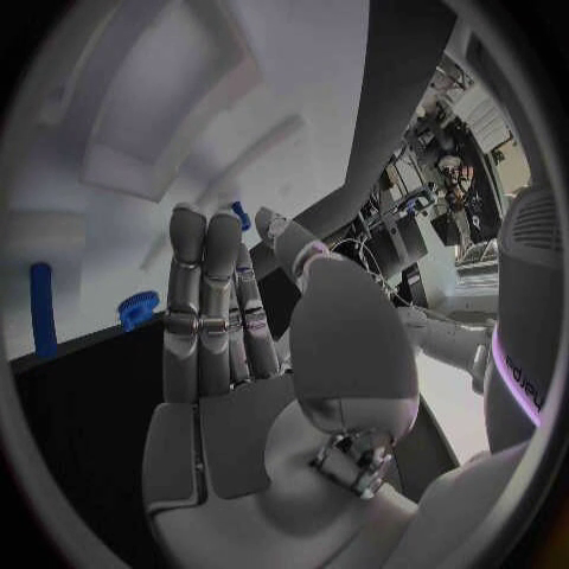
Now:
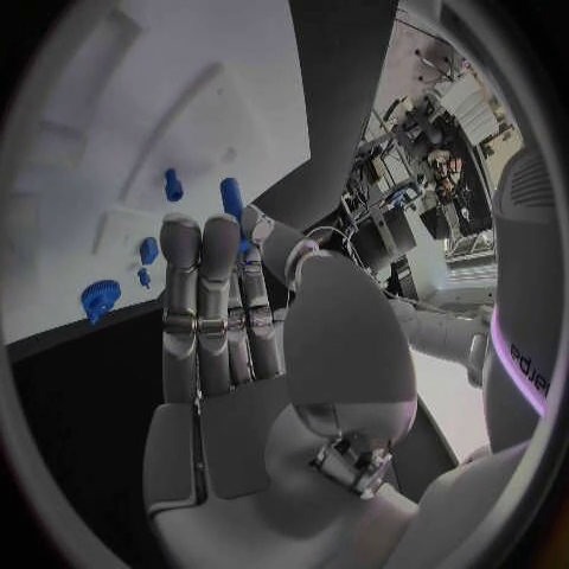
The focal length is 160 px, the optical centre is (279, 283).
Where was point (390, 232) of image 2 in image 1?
[402, 239]
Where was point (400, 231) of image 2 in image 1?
[411, 238]
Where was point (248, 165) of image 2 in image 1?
[295, 195]
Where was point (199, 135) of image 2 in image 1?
[266, 173]
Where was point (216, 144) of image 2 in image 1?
[277, 180]
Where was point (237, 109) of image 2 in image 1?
[301, 152]
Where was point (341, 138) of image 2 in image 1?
[372, 166]
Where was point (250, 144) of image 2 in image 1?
[302, 178]
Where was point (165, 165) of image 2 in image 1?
[232, 198]
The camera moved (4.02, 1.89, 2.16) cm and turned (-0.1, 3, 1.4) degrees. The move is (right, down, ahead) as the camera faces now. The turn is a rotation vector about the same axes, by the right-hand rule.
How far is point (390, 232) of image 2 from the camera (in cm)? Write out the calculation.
Match in image 1: (402, 239)
Lens distortion: too large to triangulate
Depth: about 99.7 cm
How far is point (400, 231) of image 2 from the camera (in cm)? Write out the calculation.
Match in image 1: (411, 238)
Lens distortion: too large to triangulate
Depth: about 100.6 cm
